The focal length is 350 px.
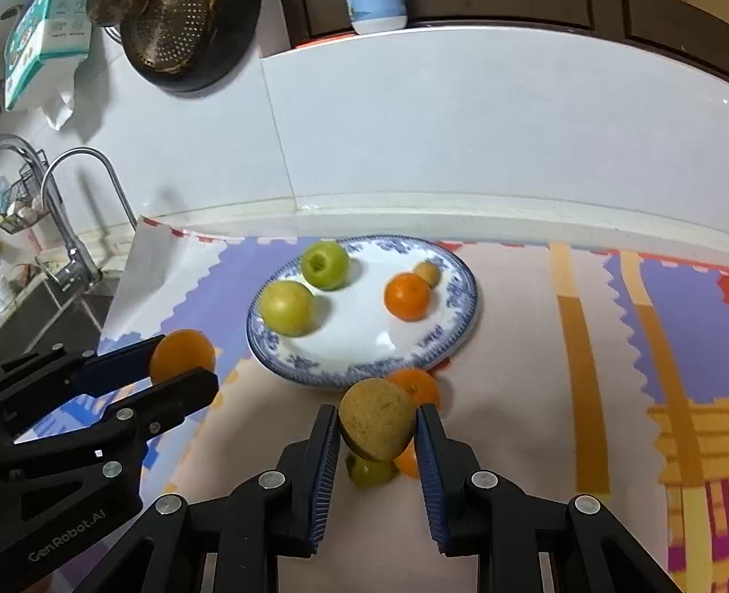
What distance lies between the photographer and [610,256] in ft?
1.044

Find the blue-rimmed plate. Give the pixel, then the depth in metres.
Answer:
(457, 270), 0.335 metres

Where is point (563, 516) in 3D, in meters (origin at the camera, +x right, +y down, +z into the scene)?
(0.045, 0.049, 0.058)

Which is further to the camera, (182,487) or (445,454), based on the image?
(182,487)

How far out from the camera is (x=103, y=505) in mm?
62

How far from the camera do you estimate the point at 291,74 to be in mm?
326

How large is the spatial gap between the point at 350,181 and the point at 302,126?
0.087 m

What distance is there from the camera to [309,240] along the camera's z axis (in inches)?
17.34

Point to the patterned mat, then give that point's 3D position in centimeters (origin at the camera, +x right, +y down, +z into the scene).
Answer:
(571, 383), at (15.6, 6.4, 22.5)

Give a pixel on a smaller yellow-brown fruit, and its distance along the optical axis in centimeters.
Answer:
(376, 419), 10.6 centimeters

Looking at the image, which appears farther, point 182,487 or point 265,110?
point 265,110

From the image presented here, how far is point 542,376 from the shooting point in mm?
236

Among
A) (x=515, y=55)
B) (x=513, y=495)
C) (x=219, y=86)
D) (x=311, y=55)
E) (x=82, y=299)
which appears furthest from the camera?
(x=82, y=299)

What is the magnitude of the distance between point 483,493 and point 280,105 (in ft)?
1.354

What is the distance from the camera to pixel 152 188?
49.0cm

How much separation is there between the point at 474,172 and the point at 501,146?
0.042 metres

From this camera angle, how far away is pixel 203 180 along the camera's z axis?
45.6 centimetres

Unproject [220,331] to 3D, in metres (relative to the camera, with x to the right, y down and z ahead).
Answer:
(-0.151, 0.035, 0.342)

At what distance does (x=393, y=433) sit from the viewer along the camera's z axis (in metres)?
0.105

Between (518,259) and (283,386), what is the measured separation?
0.265 metres
